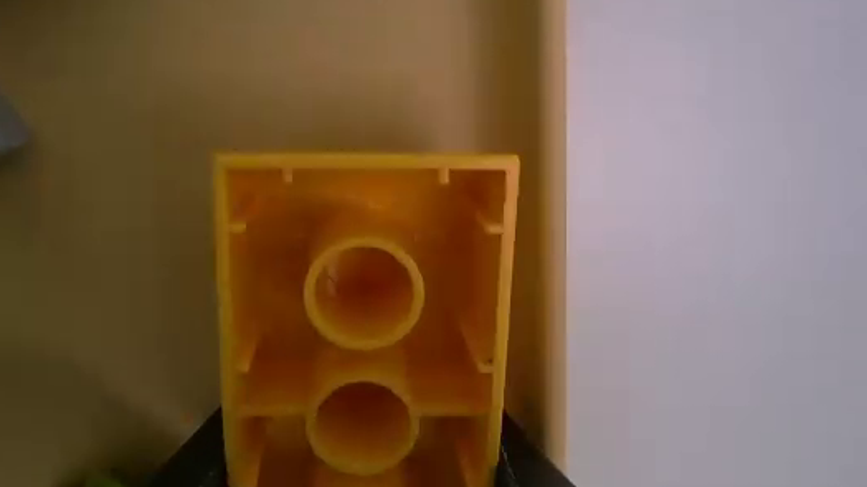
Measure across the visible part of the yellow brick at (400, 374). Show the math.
Physical size ~ 3.2 cm
Opposite edges: (222, 374), (504, 374)
Size in pixels = 504 - 222 = 282 px
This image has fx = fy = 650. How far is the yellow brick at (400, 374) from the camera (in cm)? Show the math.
Distance from the camera = focal length * physical size / size in pixels = 650 * 3.2 / 282 = 7.4 cm
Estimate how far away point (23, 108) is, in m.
0.090
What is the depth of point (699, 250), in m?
0.102
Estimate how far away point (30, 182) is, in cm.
9.3
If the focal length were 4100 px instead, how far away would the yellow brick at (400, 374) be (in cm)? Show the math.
Distance from the camera = focal length * physical size / size in pixels = 4100 * 3.2 / 282 = 46.5 cm
